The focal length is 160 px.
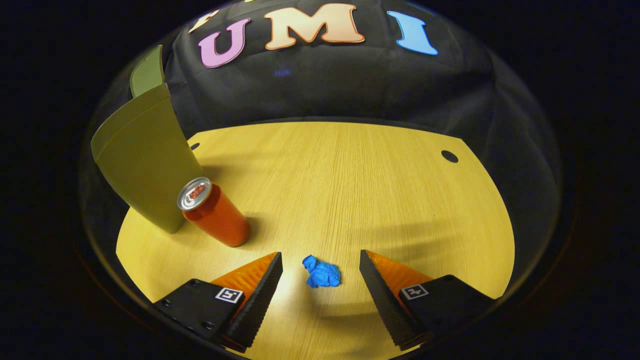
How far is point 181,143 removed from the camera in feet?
0.653

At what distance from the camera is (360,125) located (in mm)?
392

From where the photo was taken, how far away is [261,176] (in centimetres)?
27.1

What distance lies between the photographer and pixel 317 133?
1.203 feet

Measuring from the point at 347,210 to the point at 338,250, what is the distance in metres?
0.064

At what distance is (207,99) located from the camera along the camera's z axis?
511mm

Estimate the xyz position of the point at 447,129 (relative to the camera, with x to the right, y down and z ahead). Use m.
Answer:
(0.581, -0.333, 0.495)

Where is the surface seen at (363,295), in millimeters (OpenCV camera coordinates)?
(53, 126, 147)

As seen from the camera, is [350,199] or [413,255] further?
[350,199]

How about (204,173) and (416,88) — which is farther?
(416,88)

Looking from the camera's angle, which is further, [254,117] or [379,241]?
[254,117]

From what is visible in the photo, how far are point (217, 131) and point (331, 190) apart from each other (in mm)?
467

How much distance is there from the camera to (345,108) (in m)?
0.544

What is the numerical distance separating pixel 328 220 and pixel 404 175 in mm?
164

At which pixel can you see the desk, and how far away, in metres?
[350, 175], 0.261 metres

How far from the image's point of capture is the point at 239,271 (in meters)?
0.104

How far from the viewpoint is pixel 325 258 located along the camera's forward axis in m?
0.176

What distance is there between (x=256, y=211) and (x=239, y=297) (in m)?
0.167
